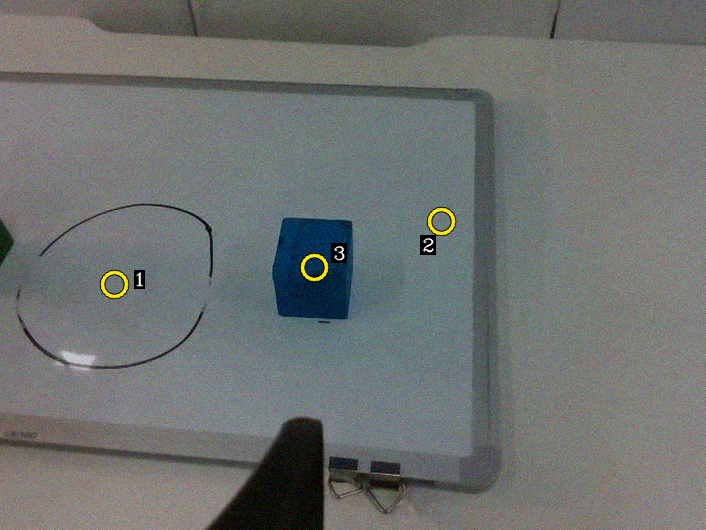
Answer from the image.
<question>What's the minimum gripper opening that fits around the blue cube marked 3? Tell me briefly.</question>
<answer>Around 53mm across.</answer>
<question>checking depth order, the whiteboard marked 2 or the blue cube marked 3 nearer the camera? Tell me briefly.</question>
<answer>The blue cube is closer to the camera.</answer>
